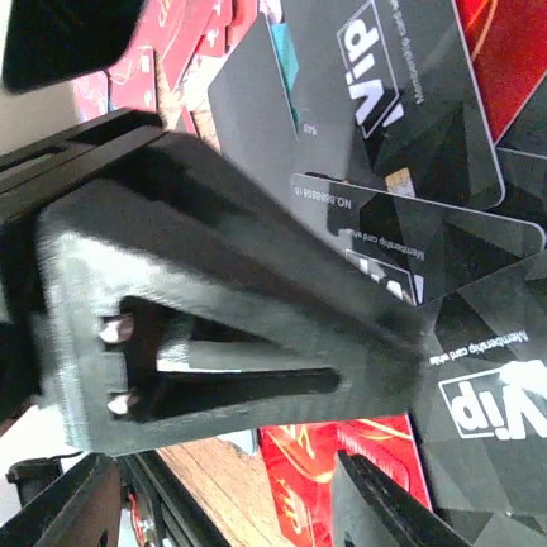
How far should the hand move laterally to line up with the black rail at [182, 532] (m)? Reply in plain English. Centering the tool tip on the black rail at [182, 532] calls for a sideways translation of 0.035 m to the left.
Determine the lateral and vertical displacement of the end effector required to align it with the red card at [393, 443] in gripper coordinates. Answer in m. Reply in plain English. To line the gripper up with the red card at [393, 443] in its own frame, it should move 0.052 m to the right and 0.031 m down.
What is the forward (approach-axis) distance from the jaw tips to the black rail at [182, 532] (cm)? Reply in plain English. The forward distance from the fingertips along the tool axis to the black rail at [182, 532] is 23.1 cm.
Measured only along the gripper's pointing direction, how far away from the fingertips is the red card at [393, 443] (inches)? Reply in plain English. Only counting the approach direction, the red card at [393, 443] is forward of the fingertip plane by 1.9 in.
